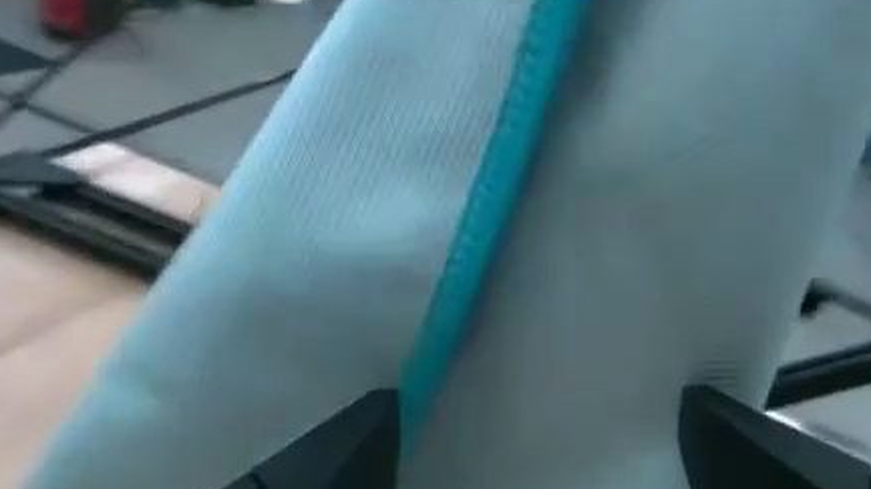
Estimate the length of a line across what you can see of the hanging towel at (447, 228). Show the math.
Real span ~ 8.7 cm
Opposite edges: (267, 116), (698, 383)
Span in pixels = sqrt((698 - 267)**2 + (383 - 116)**2) = 507 px
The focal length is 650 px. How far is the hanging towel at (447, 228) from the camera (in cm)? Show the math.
Distance from the camera = focal length * real span / span in pixels = 650 * 8.7 / 507 = 11.2 cm
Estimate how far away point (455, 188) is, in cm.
10.7
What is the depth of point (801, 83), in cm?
10.4
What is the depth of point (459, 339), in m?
0.11
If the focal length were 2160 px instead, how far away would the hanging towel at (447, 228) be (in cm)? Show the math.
Distance from the camera = focal length * real span / span in pixels = 2160 * 8.7 / 507 = 37.1 cm
